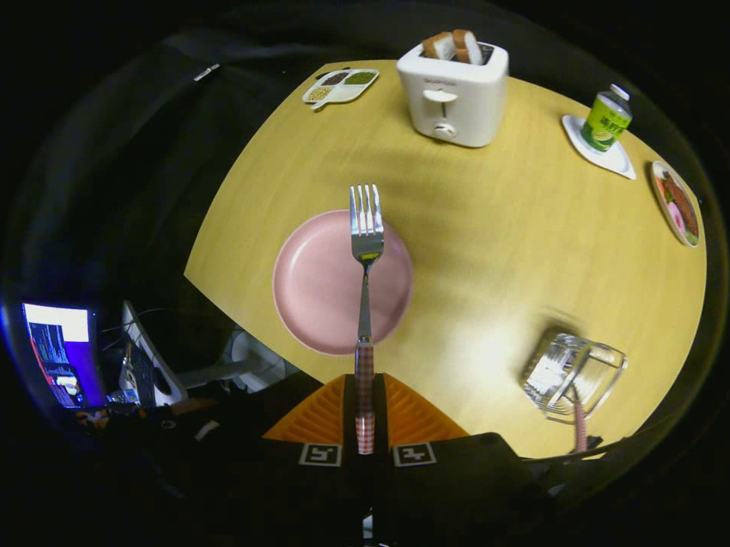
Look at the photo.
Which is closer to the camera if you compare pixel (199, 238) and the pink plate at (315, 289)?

pink plate at (315, 289)

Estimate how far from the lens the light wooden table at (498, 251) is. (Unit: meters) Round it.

0.28

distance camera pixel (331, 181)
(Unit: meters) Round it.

0.38

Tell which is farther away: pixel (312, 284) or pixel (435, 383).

pixel (312, 284)

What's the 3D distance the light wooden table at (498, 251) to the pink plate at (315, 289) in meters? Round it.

0.26

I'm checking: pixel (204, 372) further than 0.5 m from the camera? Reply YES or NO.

YES

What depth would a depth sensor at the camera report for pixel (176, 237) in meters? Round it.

0.79

